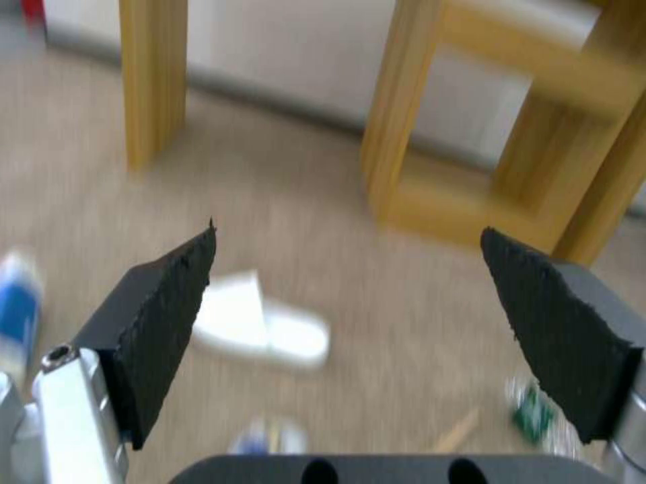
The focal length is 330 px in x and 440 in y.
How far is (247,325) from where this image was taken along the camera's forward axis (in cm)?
54.3

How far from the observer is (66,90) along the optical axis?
3.332 feet

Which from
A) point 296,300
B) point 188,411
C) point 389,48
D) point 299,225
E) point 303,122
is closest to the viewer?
point 188,411

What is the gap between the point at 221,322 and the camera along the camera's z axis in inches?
21.03

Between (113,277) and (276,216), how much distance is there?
1.227 feet

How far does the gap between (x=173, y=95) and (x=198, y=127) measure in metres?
0.129

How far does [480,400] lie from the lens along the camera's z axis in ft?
1.947

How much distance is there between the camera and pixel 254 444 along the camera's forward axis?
404 millimetres

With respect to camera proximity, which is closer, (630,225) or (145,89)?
(145,89)

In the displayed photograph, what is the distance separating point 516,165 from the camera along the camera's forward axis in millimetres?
1137

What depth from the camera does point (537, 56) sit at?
0.758m

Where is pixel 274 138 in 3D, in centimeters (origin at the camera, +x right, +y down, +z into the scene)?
(-17.7, -27.9, 116.7)

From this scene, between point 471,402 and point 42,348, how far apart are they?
2.238 feet

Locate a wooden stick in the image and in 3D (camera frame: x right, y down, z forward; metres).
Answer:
(457, 429), at (0.220, 0.233, 0.535)

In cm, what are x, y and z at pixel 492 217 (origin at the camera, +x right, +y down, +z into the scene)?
(49.8, -5.4, 95.6)

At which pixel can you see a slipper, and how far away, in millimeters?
(262, 329), 547 millimeters

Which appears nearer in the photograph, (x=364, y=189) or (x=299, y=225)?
(x=299, y=225)

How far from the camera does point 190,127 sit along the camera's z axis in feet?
3.481

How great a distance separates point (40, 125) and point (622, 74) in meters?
1.469
